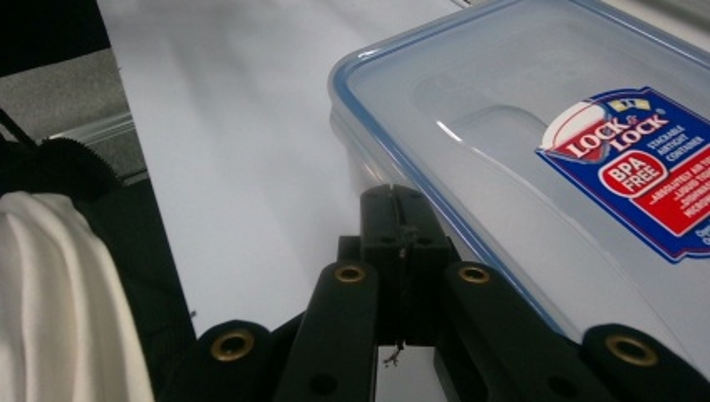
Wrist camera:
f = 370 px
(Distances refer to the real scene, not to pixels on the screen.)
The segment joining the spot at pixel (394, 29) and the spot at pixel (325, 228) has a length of 169 mm.
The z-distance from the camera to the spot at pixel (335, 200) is 182 mm.
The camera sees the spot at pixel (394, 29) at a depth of 262 mm.
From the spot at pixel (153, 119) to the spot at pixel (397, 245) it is 202 mm.
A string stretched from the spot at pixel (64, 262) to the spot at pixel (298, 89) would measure 168 mm.
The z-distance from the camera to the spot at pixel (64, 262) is 204 mm.
